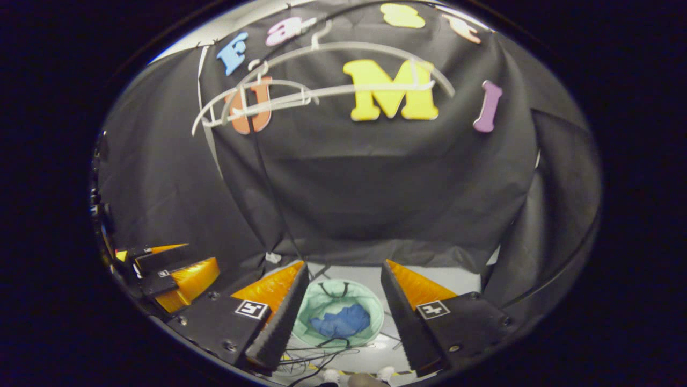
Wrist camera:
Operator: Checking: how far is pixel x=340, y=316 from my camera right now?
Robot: 49 cm.
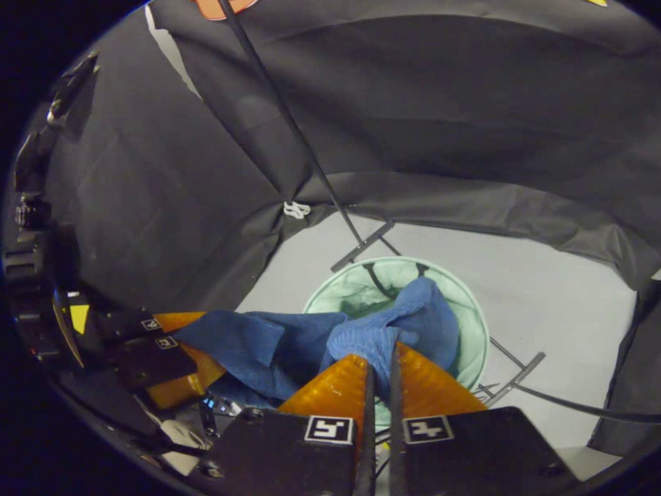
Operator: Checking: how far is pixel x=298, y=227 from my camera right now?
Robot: 116 cm.
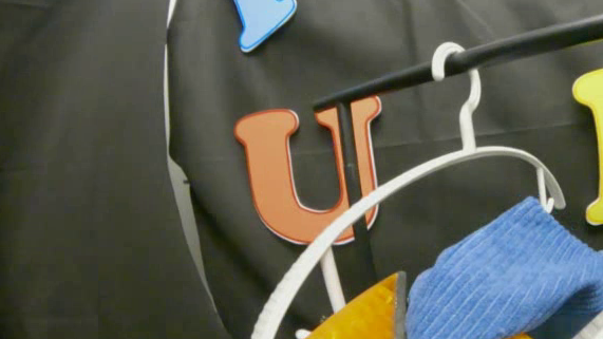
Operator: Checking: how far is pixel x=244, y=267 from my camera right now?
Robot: 72 cm.
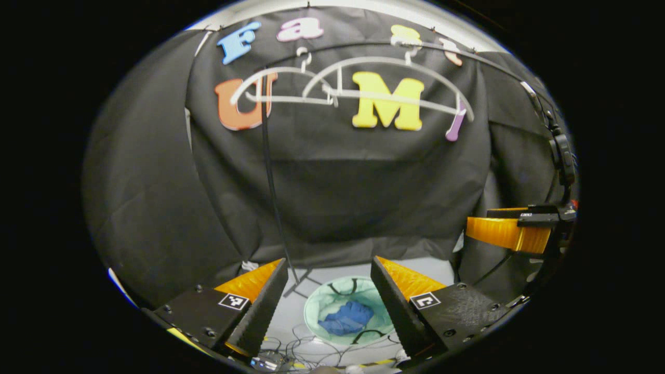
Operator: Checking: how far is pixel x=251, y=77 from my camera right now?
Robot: 47 cm.
